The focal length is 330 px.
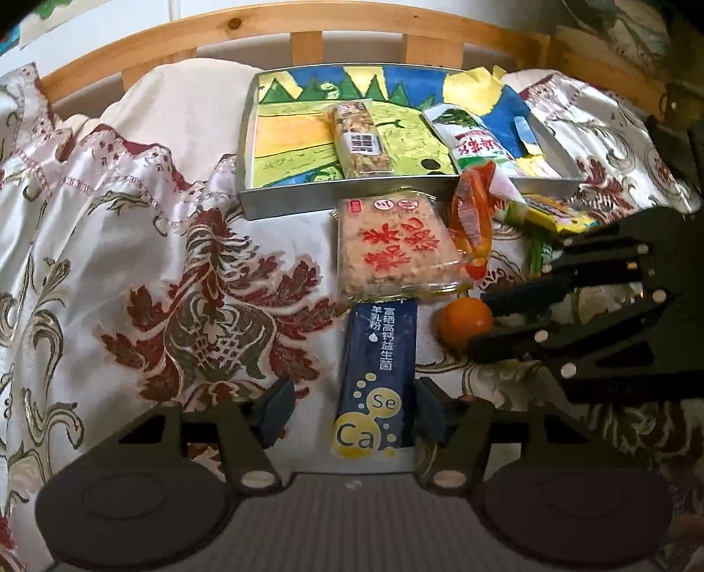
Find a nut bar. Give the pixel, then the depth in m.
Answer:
(359, 138), 0.271 m

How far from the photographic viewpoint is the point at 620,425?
0.130 metres

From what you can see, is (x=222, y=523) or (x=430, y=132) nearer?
(x=222, y=523)

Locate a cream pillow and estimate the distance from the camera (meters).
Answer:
[175, 101], 0.294 meters

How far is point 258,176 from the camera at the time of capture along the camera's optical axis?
0.945 feet

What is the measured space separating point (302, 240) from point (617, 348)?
213 mm

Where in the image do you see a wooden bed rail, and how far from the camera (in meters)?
[307,26], 0.344 meters

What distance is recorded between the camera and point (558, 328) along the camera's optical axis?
131 mm

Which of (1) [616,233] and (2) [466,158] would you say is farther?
(2) [466,158]

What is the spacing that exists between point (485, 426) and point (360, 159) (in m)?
0.242

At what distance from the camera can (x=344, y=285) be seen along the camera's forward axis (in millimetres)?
194

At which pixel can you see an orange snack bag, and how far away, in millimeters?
(473,219), 229 millimeters

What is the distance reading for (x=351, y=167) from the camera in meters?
0.262

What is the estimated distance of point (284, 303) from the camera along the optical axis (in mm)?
201

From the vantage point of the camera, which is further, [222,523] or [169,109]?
[169,109]

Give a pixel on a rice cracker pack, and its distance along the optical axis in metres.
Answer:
(396,246), 0.208 metres

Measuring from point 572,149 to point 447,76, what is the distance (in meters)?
0.207

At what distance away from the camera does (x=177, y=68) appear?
29.1 centimetres

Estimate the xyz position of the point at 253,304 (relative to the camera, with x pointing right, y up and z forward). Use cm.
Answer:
(-6.4, 0.1, 19.8)

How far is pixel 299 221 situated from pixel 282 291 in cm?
7.6

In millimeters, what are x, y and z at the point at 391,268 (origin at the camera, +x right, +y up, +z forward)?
(22, 22, 195)

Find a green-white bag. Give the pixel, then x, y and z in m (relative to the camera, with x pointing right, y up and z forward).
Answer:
(475,141), at (0.129, 0.176, 0.299)

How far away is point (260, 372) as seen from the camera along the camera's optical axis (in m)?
0.168
